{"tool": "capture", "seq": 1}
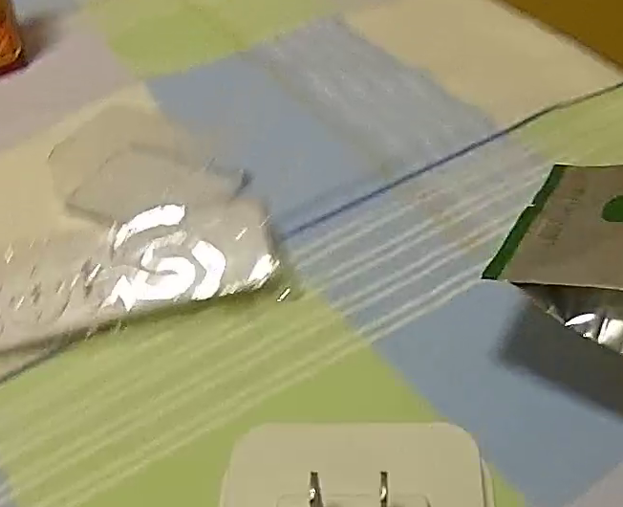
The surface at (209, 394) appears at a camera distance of 26 cm.
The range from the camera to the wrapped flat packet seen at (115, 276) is 29 cm.
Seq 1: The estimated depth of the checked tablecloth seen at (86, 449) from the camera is 25 cm.
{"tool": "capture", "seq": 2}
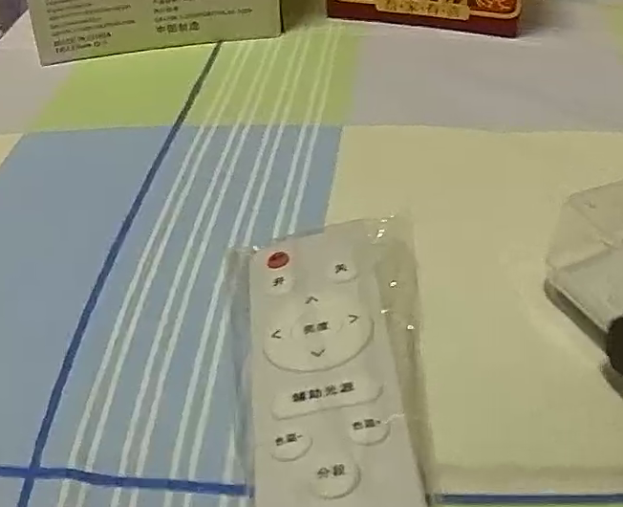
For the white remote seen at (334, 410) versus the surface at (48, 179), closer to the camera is the white remote seen at (334, 410).
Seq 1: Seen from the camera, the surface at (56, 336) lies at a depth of 29 cm.
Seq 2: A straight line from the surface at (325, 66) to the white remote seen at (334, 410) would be 21 cm long.
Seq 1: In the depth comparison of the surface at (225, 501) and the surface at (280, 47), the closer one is the surface at (225, 501).
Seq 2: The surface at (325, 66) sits 34 cm from the camera.
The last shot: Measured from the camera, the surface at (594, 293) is 22 cm away.
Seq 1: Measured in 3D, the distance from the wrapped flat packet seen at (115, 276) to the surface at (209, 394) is 7 cm.
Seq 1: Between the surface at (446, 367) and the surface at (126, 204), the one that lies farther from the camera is the surface at (126, 204).
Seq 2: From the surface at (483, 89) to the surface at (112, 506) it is 24 cm.
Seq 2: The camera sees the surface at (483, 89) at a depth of 32 cm.
